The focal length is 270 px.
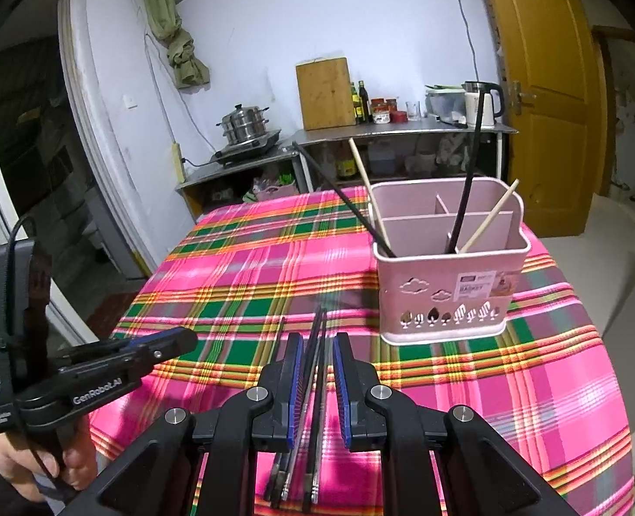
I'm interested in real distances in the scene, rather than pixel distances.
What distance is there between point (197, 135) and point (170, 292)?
4.884 ft

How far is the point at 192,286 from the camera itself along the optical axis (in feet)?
1.443

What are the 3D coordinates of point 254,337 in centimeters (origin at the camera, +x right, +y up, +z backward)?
(-7.9, -9.9, -31.9)

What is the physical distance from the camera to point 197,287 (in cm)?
43.3

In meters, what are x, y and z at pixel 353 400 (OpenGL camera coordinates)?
(0.012, -0.045, -0.076)

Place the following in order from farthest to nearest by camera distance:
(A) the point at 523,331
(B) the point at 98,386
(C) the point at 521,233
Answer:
1. (A) the point at 523,331
2. (C) the point at 521,233
3. (B) the point at 98,386

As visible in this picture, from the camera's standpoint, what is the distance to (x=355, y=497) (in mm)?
147

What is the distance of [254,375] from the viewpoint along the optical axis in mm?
273

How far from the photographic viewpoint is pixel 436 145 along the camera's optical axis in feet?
4.628

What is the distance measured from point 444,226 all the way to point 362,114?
1.449m

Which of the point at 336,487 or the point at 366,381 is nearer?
the point at 366,381

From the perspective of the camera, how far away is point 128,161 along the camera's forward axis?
1.020m

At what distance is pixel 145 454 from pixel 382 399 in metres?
0.072

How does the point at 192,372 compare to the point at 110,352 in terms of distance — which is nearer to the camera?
the point at 110,352

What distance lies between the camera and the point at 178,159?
4.304 feet

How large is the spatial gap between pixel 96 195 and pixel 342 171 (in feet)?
5.668

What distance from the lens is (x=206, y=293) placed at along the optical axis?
0.413m

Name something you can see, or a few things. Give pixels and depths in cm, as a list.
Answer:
- steel counter [404,131]: 109.6 cm
- steamer pot [243,122]: 128.2 cm
- wooden cutting board [324,94]: 137.8 cm
- kettle [471,109]: 97.5 cm
- pink holder [448,296]: 22.3 cm
